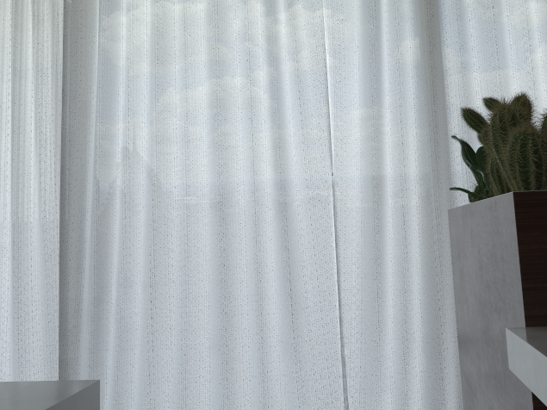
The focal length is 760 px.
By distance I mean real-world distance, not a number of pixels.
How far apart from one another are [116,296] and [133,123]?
2.26 ft

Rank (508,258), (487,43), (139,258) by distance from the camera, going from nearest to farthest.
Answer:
(508,258), (487,43), (139,258)

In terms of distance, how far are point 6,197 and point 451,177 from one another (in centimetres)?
182

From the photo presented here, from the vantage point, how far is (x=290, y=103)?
3.05 m

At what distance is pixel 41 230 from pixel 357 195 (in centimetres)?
129

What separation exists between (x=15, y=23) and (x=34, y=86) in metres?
0.28

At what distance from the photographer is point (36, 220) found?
3.19m

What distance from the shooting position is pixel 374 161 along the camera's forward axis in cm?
291

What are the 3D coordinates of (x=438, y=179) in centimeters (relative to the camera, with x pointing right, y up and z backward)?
(63, 10, -290)

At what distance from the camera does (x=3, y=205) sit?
126 inches

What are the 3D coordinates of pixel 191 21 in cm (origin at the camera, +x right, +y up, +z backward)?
(-34, 76, -309)

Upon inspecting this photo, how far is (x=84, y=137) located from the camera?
3.15m

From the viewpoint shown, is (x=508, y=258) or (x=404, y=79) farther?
(x=404, y=79)

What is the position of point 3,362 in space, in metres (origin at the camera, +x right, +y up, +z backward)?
(-1.08, -0.62, -3.18)

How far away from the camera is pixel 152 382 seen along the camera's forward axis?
303cm

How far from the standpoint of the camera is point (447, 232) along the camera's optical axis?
2921mm

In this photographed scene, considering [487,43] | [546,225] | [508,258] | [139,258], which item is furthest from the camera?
[139,258]

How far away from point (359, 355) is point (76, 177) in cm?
132

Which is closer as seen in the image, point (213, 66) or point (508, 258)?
point (508, 258)

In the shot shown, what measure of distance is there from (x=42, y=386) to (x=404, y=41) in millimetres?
1799

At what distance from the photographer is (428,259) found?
2939 millimetres

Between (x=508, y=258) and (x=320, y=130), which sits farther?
(x=320, y=130)

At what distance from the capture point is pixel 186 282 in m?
3.03
